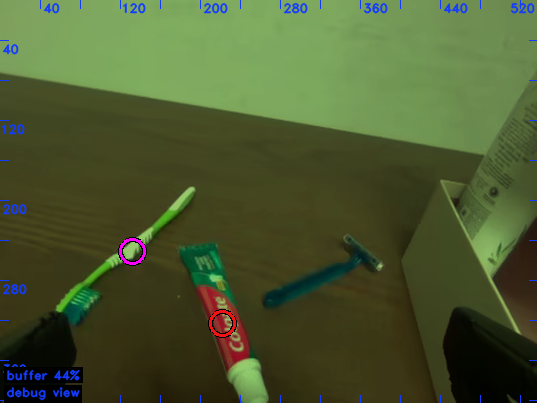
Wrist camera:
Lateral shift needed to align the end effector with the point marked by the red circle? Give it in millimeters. left 19 mm
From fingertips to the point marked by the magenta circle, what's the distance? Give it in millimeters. 247 mm
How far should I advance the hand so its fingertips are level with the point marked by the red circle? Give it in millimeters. 127 mm
